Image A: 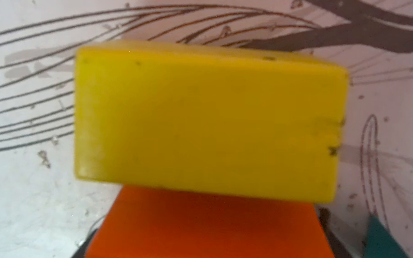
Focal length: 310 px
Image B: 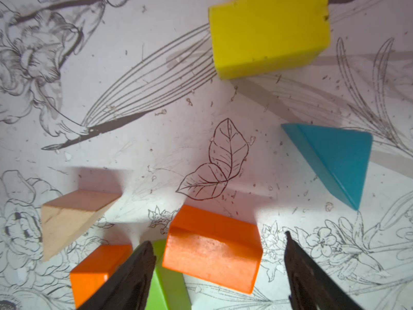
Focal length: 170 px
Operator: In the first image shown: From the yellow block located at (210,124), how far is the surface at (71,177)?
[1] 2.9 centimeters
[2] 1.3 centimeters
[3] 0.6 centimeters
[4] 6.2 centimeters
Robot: 4
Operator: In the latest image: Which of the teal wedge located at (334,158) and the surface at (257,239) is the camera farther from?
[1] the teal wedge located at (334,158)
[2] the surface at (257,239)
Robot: 2
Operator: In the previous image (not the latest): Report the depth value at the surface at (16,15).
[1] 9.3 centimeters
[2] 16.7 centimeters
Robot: 1
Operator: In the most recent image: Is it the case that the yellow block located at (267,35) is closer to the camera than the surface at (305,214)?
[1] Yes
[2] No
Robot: 1
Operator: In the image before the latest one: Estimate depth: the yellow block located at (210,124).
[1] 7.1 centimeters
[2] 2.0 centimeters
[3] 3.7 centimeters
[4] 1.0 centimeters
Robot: 1
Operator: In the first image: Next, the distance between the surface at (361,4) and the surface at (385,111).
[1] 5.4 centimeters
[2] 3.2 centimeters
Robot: 2
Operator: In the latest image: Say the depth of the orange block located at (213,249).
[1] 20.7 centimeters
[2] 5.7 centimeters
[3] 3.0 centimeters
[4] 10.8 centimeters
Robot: 4
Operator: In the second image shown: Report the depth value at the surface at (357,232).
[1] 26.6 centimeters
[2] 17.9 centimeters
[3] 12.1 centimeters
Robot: 3
